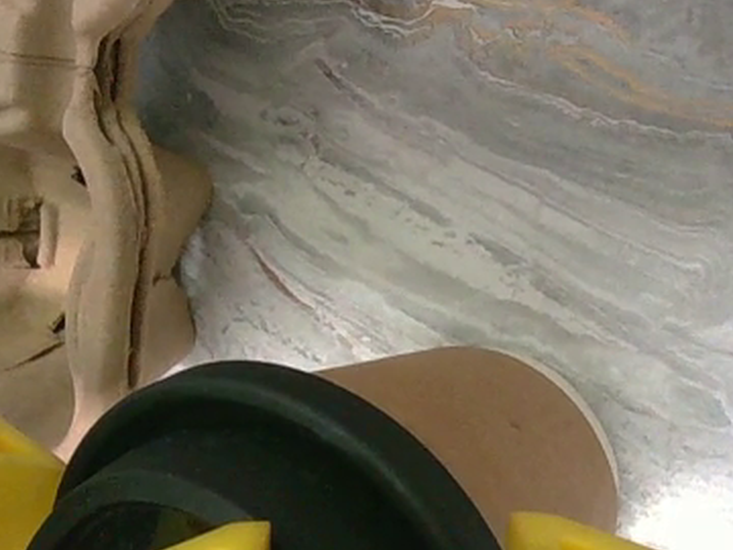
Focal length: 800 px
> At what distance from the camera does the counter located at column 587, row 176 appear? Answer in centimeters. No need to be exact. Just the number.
17
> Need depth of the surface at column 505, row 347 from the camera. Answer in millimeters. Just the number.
188
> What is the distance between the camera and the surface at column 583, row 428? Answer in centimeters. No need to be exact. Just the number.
17
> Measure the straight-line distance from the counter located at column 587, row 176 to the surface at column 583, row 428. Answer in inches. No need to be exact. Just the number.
2
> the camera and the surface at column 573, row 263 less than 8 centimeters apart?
no
